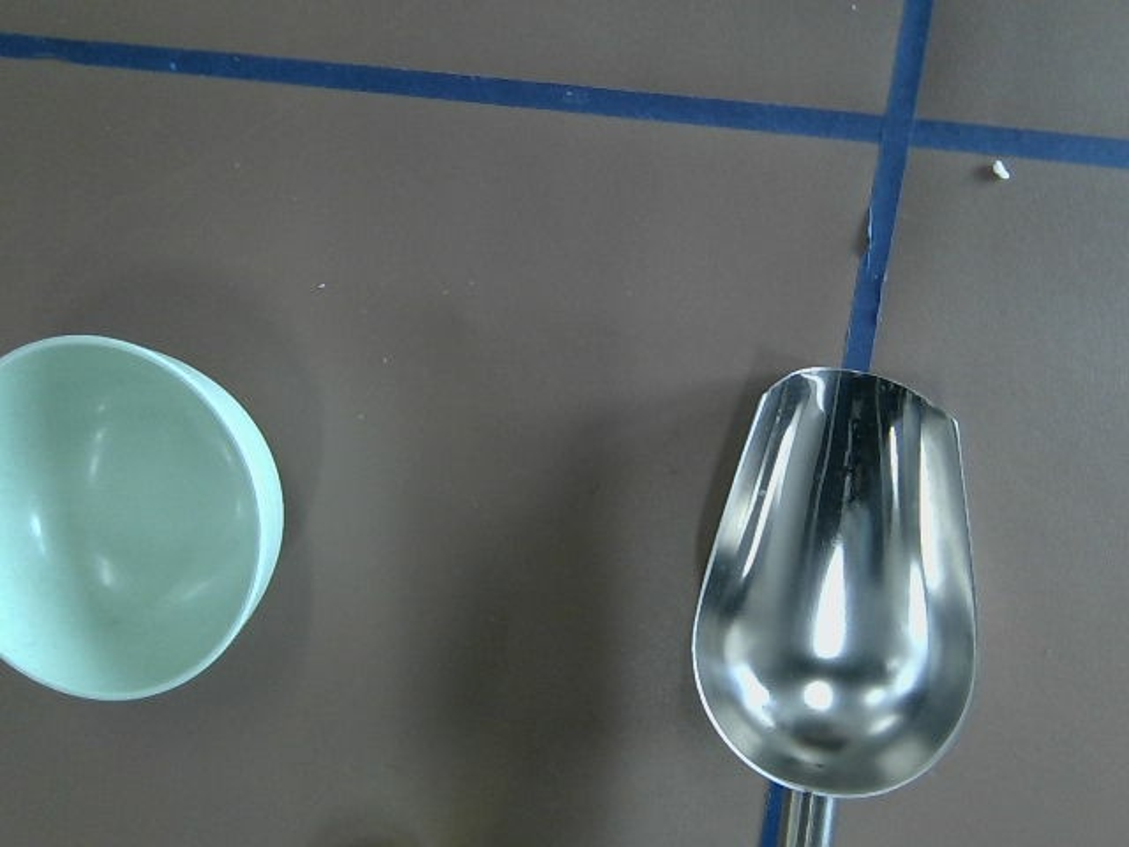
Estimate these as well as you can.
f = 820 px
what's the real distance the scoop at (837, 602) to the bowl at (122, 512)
0.294 meters
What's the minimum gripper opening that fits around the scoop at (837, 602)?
0.098 meters
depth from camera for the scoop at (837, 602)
0.297 meters
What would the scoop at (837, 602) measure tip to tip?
0.153 meters
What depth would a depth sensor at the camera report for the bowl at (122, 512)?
0.348 meters
